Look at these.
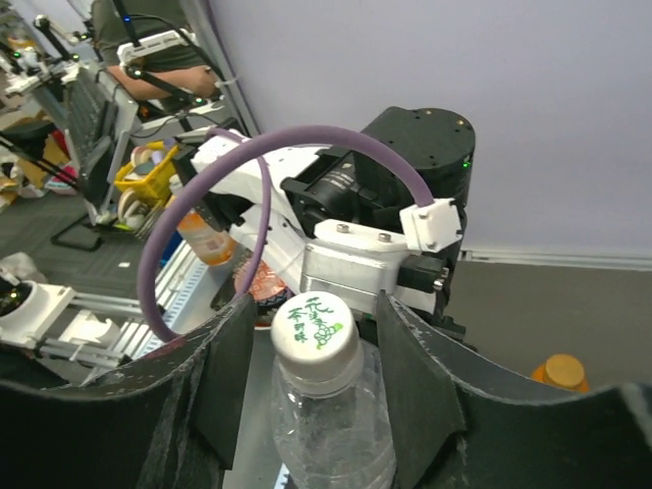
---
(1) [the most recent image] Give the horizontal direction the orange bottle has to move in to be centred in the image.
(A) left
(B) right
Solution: A
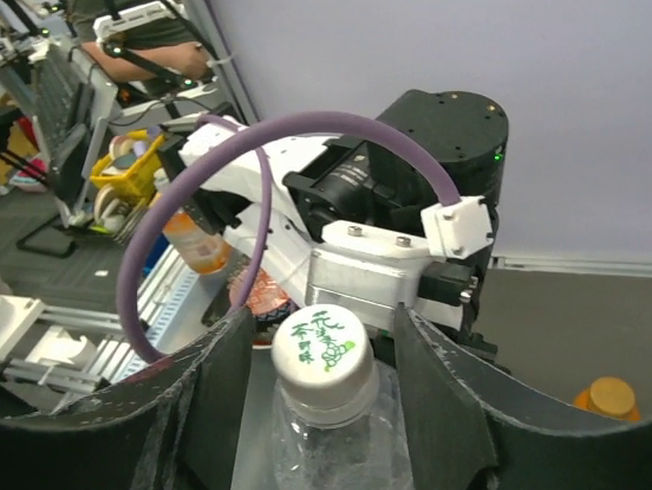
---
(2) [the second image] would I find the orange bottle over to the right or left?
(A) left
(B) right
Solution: B
